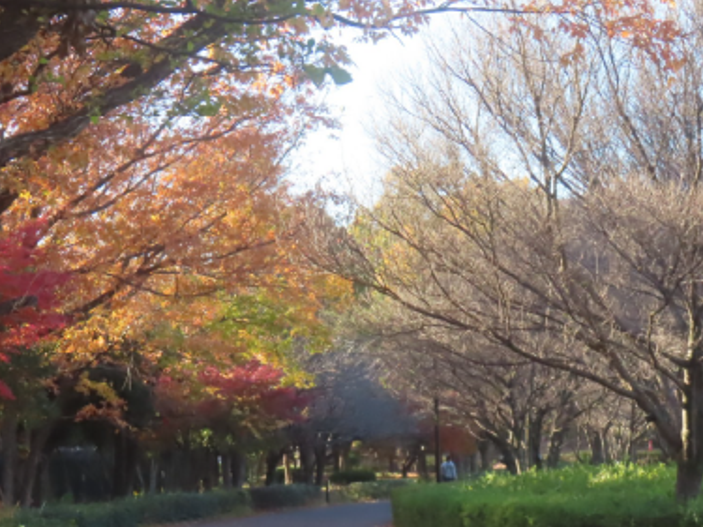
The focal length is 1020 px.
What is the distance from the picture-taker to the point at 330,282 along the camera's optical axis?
15.6m

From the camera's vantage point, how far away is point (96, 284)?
1225 cm

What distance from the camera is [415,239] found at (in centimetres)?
1507

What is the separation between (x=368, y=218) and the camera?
15.4 metres

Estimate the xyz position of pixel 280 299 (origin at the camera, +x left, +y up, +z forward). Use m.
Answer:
(1.14, -0.57, 16.24)

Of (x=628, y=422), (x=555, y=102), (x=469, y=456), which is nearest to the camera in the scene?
(x=555, y=102)

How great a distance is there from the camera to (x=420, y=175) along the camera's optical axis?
14876 millimetres

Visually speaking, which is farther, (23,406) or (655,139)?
(23,406)

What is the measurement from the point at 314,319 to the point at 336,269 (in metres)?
4.25

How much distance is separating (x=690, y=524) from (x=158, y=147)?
32.9 ft

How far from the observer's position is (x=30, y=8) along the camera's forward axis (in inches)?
241

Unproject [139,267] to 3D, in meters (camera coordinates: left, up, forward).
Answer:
(2.48, -0.04, 11.81)

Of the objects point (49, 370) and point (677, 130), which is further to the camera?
point (49, 370)

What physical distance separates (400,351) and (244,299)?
572cm

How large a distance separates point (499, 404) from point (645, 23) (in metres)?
24.1

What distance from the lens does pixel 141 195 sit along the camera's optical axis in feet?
38.7

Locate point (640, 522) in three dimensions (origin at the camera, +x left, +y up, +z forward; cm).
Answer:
(-451, -406, 1634)

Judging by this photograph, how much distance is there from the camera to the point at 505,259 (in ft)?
49.3

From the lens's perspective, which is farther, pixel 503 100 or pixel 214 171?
pixel 503 100

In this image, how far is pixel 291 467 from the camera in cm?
6003

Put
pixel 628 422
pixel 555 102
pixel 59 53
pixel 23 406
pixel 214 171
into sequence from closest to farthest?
pixel 59 53
pixel 214 171
pixel 555 102
pixel 23 406
pixel 628 422

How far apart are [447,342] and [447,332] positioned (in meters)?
0.77

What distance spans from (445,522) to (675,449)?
6.36 meters
